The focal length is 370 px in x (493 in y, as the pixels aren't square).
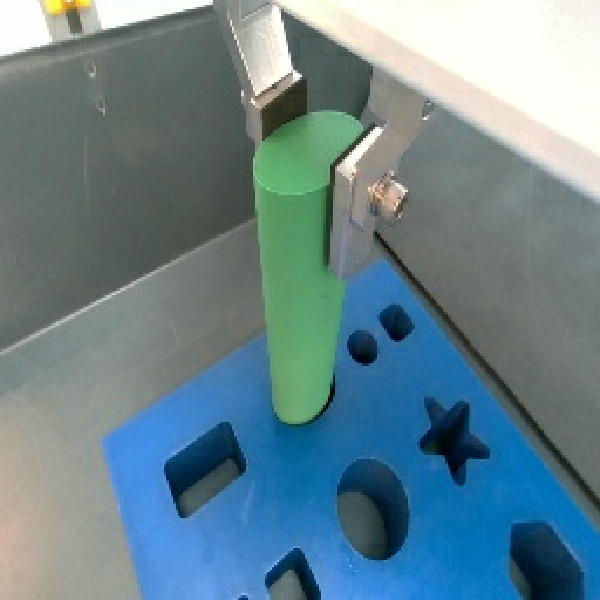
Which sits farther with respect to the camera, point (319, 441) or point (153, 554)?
point (319, 441)

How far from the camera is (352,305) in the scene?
10.96 inches

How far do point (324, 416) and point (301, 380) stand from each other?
49 mm

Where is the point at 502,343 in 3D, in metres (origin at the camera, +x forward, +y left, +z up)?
(0.308, -0.177, -0.028)

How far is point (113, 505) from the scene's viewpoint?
0.247m

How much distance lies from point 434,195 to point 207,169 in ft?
0.709

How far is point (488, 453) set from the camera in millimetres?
232

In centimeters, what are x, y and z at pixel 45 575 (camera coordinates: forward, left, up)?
(22.5, 15.4, -12.9)

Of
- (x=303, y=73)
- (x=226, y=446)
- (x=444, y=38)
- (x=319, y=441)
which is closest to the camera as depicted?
(x=444, y=38)

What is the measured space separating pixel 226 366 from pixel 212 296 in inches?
3.99

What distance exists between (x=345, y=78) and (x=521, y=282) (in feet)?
0.734

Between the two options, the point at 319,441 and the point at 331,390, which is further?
the point at 331,390

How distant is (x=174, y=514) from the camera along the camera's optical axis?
20.1 centimetres

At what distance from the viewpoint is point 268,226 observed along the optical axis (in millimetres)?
132

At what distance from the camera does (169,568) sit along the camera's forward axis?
0.189 metres

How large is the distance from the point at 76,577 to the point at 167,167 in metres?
0.235

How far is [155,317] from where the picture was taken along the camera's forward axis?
1.053 ft

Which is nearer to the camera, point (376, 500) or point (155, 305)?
point (376, 500)

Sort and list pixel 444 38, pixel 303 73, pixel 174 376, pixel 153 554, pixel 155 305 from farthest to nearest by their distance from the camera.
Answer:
pixel 303 73, pixel 155 305, pixel 174 376, pixel 153 554, pixel 444 38

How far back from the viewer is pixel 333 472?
218 mm

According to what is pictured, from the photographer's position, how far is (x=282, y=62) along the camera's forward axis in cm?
13.0

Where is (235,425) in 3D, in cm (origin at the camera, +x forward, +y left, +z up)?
(22.8, 3.6, -5.9)

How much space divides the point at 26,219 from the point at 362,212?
10.66 inches
